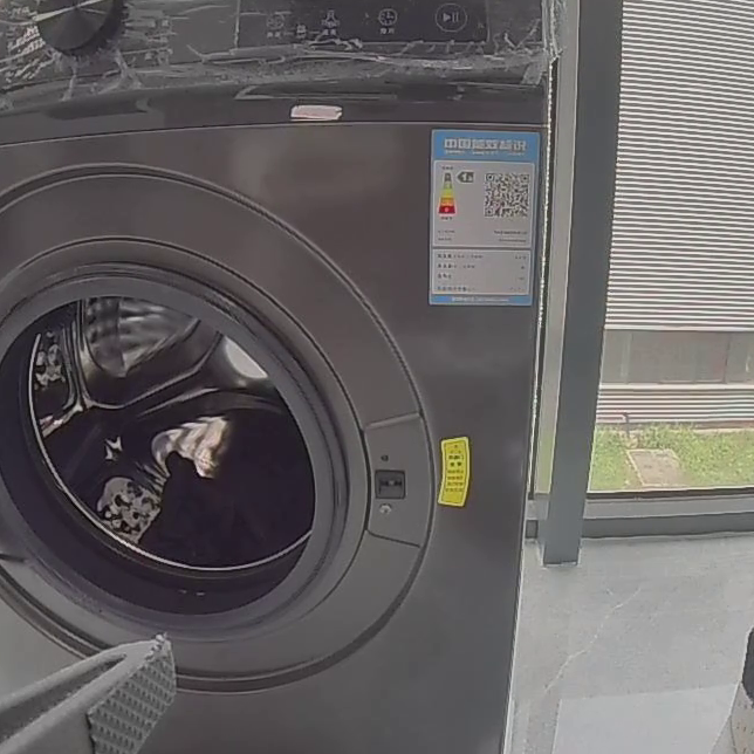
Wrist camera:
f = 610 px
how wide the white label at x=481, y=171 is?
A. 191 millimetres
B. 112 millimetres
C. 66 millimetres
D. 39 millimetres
C.
